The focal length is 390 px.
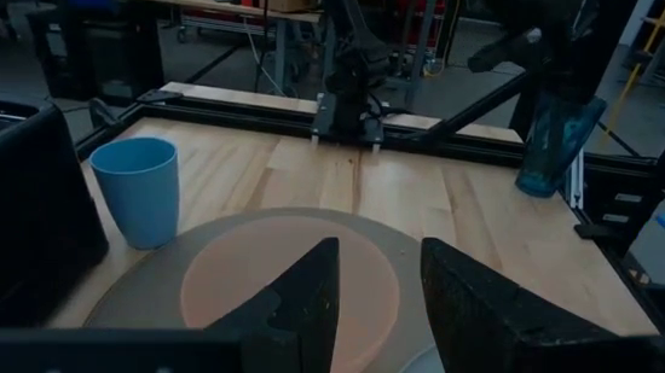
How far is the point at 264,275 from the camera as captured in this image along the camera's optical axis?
0.394 meters

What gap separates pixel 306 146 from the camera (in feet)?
2.261

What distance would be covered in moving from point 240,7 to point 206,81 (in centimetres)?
82.9

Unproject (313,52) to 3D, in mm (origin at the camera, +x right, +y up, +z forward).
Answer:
(-160, 1169, 3434)

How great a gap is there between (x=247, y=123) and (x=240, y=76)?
2.951 metres

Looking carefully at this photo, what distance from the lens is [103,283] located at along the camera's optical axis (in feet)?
1.296

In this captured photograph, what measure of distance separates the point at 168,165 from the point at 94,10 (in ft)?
10.306

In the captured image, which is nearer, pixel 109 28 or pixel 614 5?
pixel 614 5

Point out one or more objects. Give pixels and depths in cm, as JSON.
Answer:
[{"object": "bowl", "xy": [235, 272], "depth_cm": 36.1}]

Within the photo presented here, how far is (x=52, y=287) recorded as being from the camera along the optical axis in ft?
1.164

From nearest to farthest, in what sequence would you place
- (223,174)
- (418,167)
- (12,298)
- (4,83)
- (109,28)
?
(12,298) < (223,174) < (418,167) < (109,28) < (4,83)

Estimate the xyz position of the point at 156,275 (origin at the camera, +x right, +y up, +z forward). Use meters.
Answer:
(-0.179, -0.091, 0.406)

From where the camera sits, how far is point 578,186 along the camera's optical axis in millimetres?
616

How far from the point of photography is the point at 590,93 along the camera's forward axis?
58.4cm

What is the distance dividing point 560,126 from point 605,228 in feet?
0.545

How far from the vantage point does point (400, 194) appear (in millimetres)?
586

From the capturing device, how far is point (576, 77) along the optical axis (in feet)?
1.935

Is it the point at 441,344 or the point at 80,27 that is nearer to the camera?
the point at 441,344
